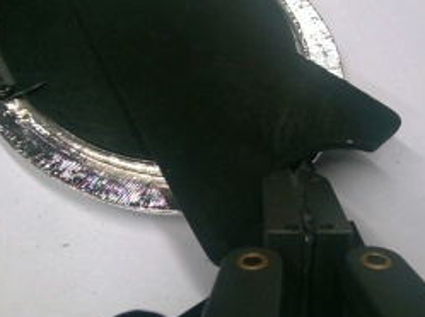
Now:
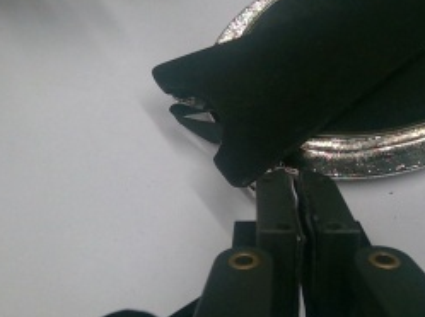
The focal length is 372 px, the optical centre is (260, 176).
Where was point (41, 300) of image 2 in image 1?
out of view
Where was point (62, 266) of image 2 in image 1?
out of view
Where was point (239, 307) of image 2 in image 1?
on the gripper
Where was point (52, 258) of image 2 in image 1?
out of view
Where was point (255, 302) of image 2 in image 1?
on the gripper
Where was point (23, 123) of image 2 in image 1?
out of view
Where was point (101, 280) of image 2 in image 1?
out of view
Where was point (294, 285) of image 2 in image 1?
on the gripper
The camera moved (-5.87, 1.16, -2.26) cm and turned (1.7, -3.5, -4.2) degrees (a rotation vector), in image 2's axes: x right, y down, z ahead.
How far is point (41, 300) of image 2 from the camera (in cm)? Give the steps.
Same point in image 1: out of view, so can't triangulate
Depth ~ 12.1 cm
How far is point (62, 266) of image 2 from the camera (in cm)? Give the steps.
Same point in image 1: out of view, so can't triangulate
Depth ~ 12.7 cm
